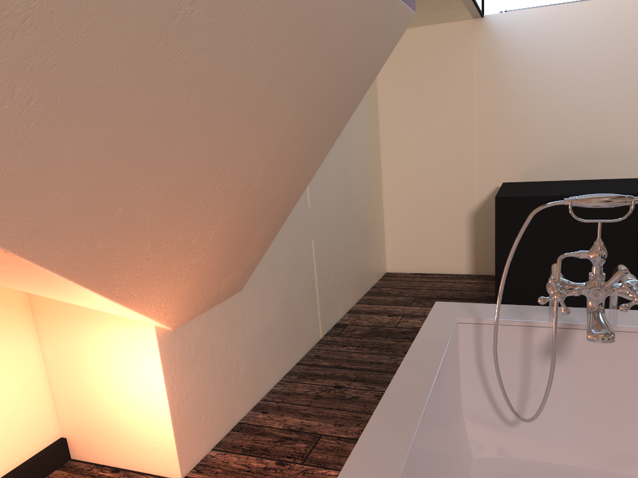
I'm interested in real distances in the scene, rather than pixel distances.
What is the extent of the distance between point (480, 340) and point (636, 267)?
76.2 inches

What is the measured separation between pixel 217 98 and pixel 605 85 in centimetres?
355

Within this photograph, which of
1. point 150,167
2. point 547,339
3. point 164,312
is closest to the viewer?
point 150,167

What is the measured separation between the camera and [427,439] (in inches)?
43.6

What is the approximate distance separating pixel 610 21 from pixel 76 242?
392 centimetres

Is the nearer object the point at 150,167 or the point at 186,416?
the point at 150,167

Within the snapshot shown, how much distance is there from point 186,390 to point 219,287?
0.40m

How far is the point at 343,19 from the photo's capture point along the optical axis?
139 cm

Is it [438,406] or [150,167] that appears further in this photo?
[438,406]

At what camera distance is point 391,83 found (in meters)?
4.30

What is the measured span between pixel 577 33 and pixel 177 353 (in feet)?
11.4

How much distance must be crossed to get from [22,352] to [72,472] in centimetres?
51

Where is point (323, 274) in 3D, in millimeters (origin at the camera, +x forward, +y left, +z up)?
(3298, -24, -78)

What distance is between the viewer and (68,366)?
205 centimetres

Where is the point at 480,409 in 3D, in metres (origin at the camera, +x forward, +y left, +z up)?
(1.56, -0.46, -0.42)

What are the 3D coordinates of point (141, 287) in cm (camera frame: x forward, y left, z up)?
(145, 47, -7)

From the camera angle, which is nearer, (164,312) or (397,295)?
(164,312)

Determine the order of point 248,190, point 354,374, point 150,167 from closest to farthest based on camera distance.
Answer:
1. point 150,167
2. point 248,190
3. point 354,374

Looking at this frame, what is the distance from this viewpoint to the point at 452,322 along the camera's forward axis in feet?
5.01

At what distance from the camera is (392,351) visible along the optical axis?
9.93 feet

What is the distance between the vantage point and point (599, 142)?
12.7 feet

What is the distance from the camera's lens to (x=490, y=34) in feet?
13.0

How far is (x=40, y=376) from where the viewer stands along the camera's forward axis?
2.08m
